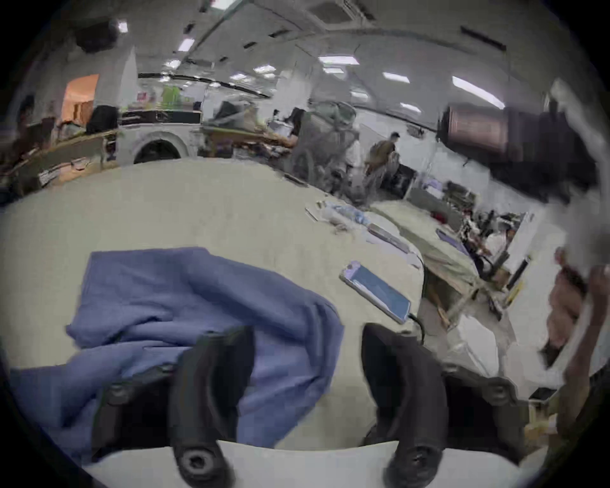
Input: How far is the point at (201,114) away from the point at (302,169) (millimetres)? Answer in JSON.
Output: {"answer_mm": 861}
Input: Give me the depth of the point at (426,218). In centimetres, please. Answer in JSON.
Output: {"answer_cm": 211.9}
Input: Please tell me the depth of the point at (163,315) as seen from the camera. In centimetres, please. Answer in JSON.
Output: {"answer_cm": 15.4}
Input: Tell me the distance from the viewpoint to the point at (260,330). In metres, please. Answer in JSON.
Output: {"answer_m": 0.181}
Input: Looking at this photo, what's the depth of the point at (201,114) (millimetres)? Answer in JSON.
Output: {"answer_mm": 888}
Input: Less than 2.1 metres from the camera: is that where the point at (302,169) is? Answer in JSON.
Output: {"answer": true}
